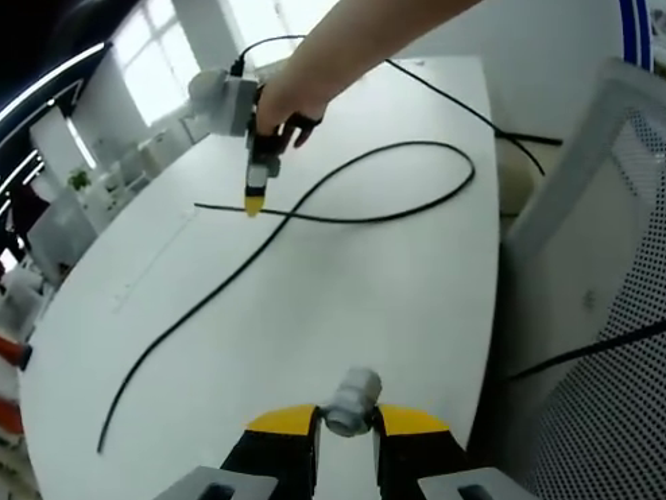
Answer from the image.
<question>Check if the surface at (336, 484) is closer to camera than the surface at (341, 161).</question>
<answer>yes</answer>
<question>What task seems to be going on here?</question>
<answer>Handling a cable and a small fitting with grippers</answer>
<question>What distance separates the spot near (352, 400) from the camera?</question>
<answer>approximately 4.3 inches</answer>
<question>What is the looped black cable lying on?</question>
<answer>A white table</answer>
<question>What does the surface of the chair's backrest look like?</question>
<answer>It has a mesh pattern full of small holes.</answer>
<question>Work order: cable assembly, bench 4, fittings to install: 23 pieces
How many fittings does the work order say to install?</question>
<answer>The work order says to install 23 pieces.</answer>
